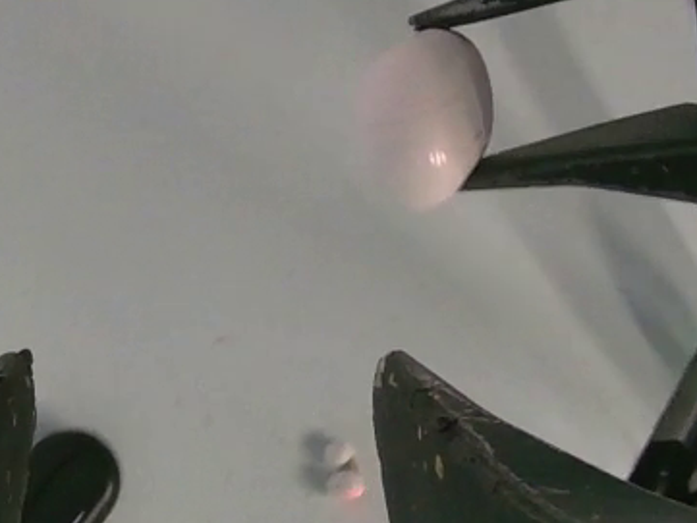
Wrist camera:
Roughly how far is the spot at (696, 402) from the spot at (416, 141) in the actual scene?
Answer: 48.6 centimetres
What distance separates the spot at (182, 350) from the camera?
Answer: 36.6 centimetres
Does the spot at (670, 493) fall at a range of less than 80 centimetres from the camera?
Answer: yes
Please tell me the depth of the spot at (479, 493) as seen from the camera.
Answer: 9.4 centimetres
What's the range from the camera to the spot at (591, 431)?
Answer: 53.4 centimetres
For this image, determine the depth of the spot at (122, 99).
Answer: 37.4 centimetres
